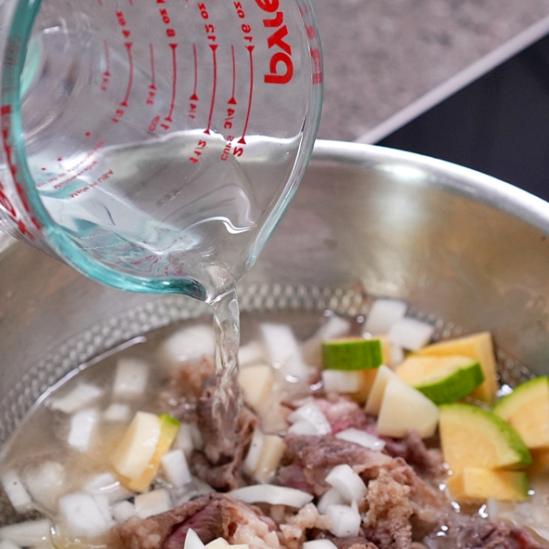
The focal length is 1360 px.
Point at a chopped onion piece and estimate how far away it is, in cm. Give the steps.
Location: (272, 495)
Endpoints: (228, 491), (312, 498)
Span in pixels = √((312 − 228)² + (498 − 491)²) = 84 px
True span ≈ 2.8 cm
Distance from the camera = focal length × true span / span in pixels = 1360 × 2.8 / 84 = 45.3 cm
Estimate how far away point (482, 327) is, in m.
0.499
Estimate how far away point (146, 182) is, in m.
0.402
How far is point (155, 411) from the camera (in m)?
0.492
